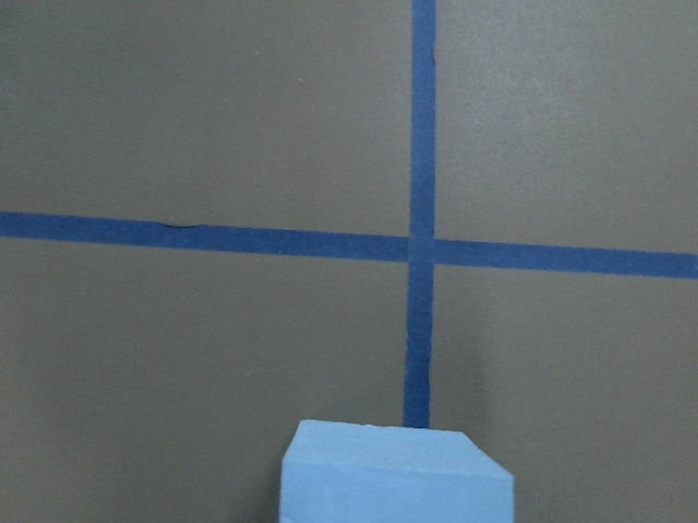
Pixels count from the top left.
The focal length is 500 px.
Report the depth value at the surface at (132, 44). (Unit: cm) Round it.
about 20 centimeters
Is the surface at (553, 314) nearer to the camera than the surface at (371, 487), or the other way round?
the surface at (371, 487)
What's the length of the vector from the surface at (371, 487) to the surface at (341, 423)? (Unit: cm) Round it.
about 6 centimeters
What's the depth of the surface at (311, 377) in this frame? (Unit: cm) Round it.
about 19 centimeters
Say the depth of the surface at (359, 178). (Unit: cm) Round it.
about 20 centimeters
